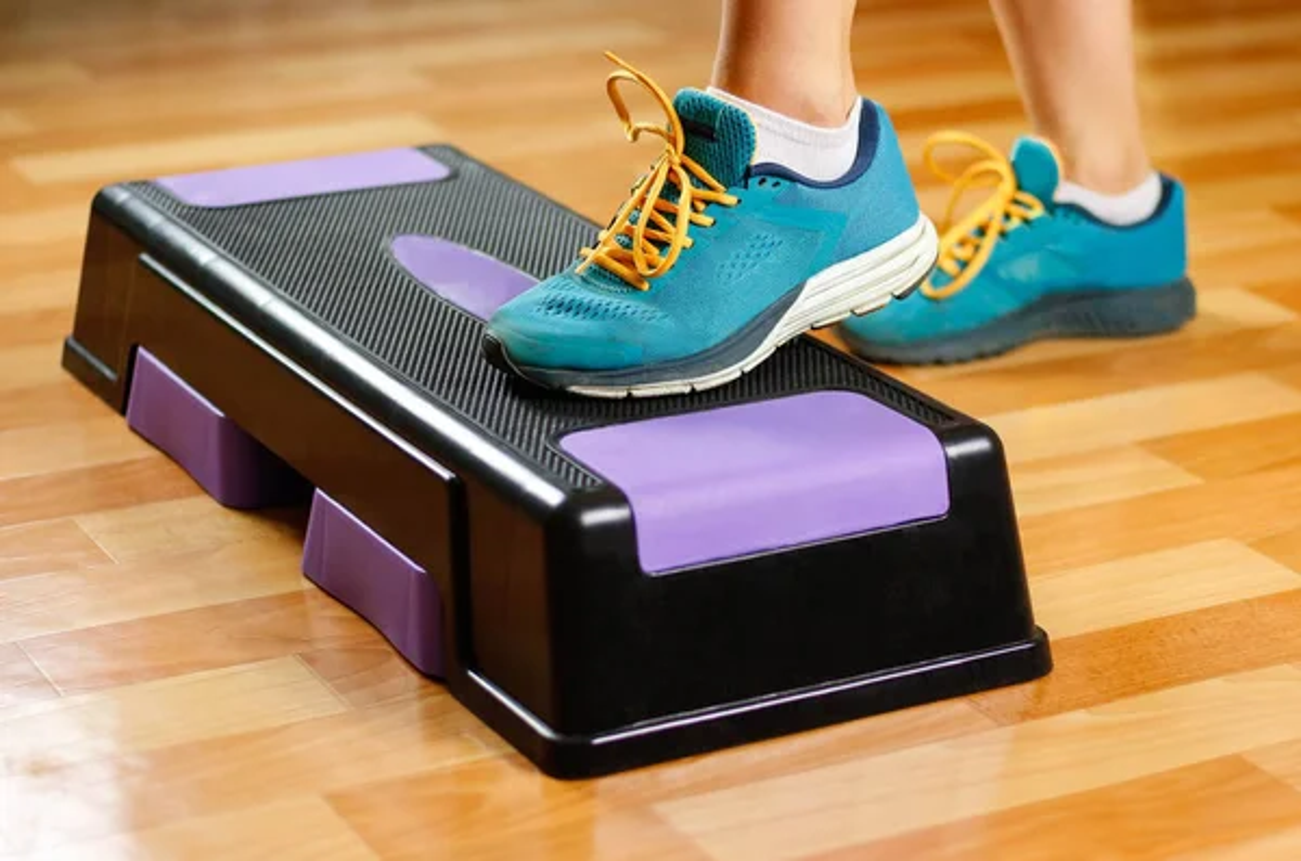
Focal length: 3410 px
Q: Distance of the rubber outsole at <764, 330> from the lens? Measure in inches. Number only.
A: 76
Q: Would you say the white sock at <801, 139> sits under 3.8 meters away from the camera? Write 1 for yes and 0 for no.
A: 1
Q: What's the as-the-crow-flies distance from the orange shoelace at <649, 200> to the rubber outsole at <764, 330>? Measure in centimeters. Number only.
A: 10
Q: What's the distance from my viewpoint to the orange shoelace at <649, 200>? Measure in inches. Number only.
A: 76
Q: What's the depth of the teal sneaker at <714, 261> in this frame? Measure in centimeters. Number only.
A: 193
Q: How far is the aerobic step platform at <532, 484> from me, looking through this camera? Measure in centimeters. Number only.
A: 175
